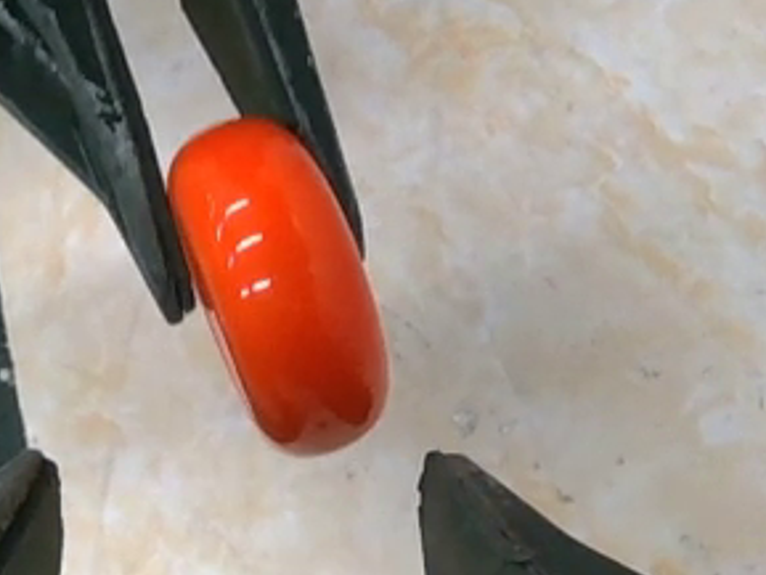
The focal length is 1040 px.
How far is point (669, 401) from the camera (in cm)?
36.0
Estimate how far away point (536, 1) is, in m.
0.432
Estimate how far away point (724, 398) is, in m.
0.355
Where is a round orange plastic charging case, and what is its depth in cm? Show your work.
Position in the image: (263, 231)
Endpoints: (218, 125), (345, 443)
Size in the image = sqrt((345 - 218)**2 + (443 - 125)**2) = 342 px
True size ~ 4.6 cm
Distance = focal length * true size / size in the image = 1040 * 4.6 / 342 = 14.0 cm
